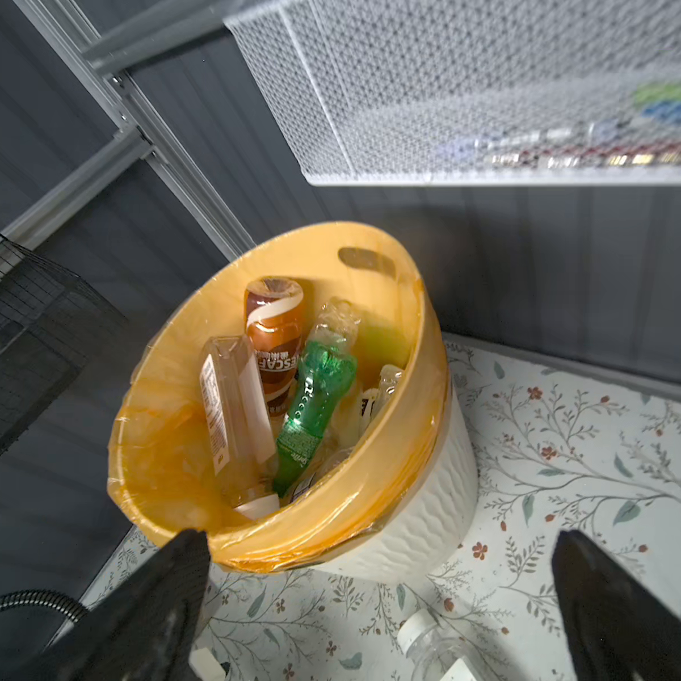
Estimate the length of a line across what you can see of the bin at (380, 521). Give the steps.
Actual span ≈ 26.2 cm
Edges: (284, 569), (312, 225)
Span in pixels = √((312 − 284)² + (569 − 225)²) = 345 px
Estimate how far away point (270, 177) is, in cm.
54.5
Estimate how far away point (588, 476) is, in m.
0.426
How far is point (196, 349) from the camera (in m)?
0.368
